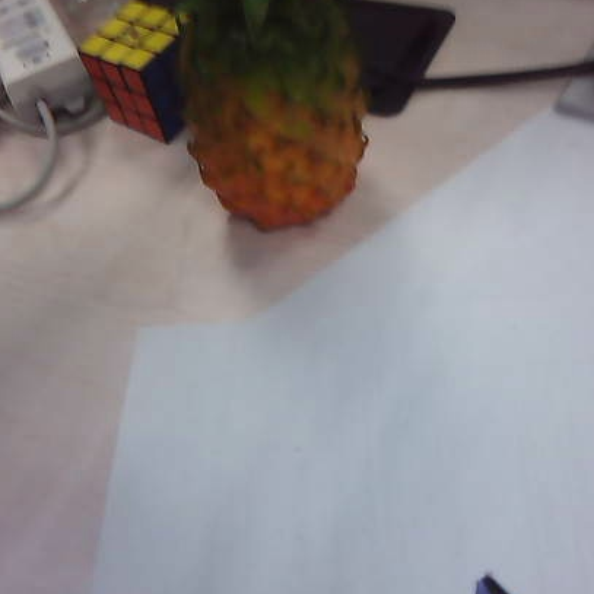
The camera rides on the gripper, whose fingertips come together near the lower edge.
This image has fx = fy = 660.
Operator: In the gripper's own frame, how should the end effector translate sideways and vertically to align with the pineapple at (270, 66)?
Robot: 1 mm to the right, 24 mm up
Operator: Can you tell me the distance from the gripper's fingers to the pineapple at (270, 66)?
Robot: 261 mm
